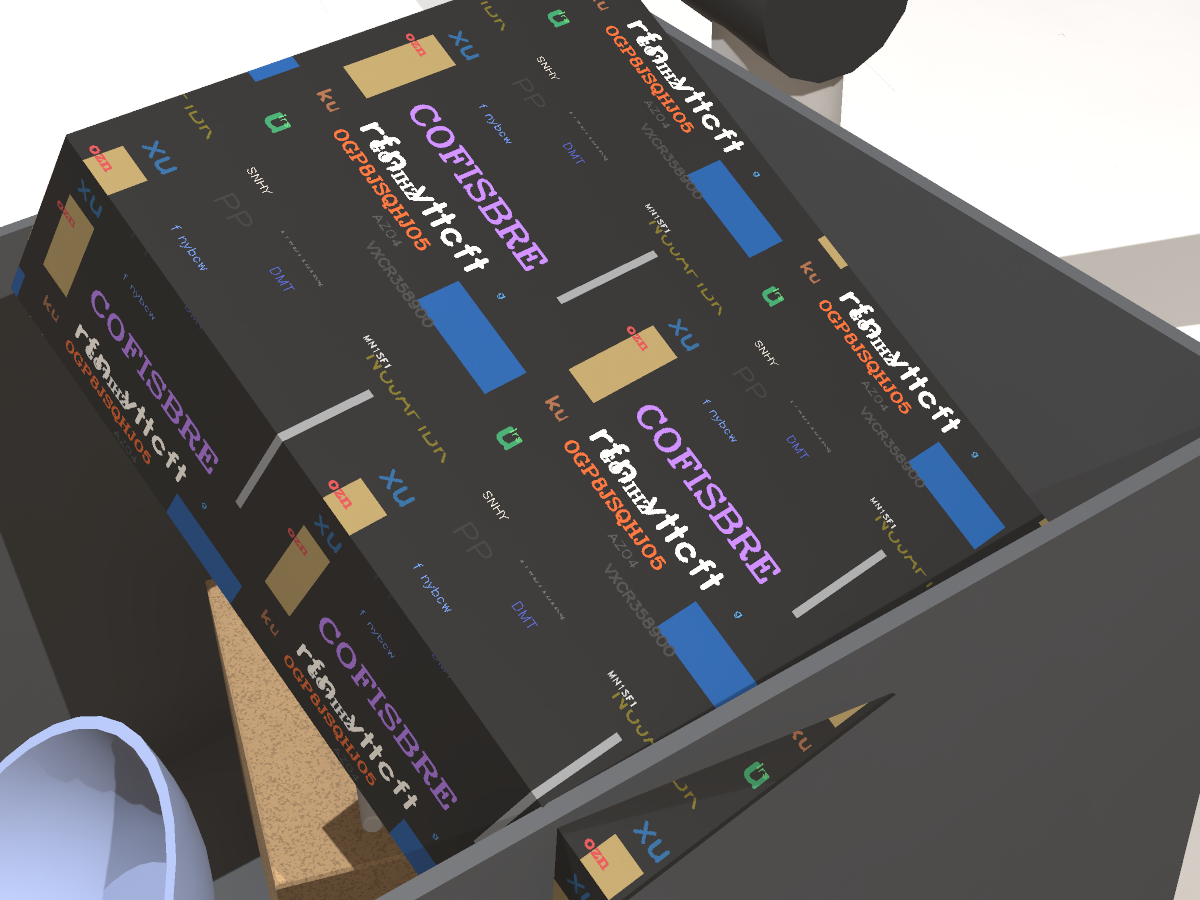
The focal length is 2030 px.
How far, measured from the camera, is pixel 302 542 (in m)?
0.409

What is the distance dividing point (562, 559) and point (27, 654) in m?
0.272

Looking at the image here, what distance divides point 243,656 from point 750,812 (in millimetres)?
216

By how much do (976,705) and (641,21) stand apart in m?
0.184

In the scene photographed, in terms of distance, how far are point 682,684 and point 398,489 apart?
0.228 ft

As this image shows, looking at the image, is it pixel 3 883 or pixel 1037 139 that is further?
pixel 1037 139

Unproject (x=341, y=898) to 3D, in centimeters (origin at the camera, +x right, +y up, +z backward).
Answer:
(-6.8, -11.8, -53.5)

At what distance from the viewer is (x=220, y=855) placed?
2.149 feet

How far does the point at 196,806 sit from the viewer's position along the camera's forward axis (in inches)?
26.43

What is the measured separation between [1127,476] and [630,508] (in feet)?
0.548

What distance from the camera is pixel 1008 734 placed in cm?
47.6

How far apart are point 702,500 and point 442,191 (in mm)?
89

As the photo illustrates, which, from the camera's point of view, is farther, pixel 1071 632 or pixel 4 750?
pixel 4 750

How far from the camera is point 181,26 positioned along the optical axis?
1.112m

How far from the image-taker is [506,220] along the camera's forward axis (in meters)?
0.450

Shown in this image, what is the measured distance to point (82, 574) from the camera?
0.620 m

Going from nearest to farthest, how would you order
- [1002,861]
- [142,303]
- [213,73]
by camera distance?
[142,303], [1002,861], [213,73]

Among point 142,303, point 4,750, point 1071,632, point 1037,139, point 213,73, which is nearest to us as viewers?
point 142,303

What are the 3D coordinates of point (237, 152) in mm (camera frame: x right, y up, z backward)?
(-76, 63, -427)

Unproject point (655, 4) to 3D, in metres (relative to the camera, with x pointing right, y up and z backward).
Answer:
(0.031, 0.246, -1.121)

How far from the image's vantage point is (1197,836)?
657 millimetres

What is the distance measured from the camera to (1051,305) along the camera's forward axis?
0.528 m
